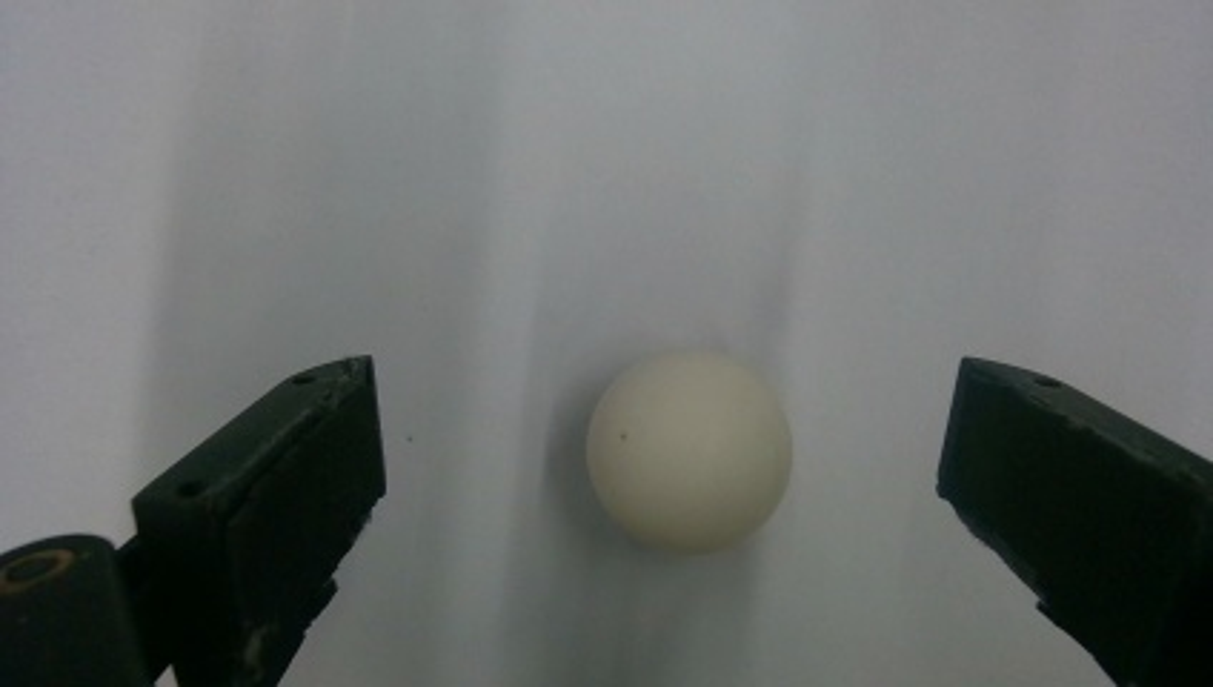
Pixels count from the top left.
Please work out how wide the small off-white ball near 688,450 is. (Unit: cm) No need to be exact. Write numbers in words. -> Four centimetres
